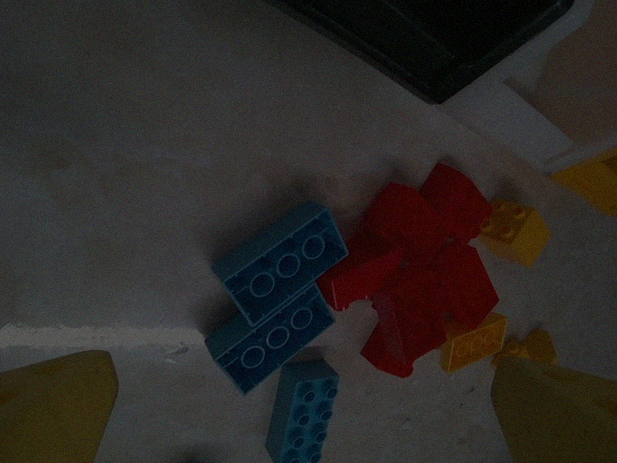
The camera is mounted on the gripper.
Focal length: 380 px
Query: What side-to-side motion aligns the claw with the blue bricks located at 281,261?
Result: Left by 12 millimeters
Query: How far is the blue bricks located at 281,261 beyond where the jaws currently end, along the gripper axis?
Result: About 100 millimeters
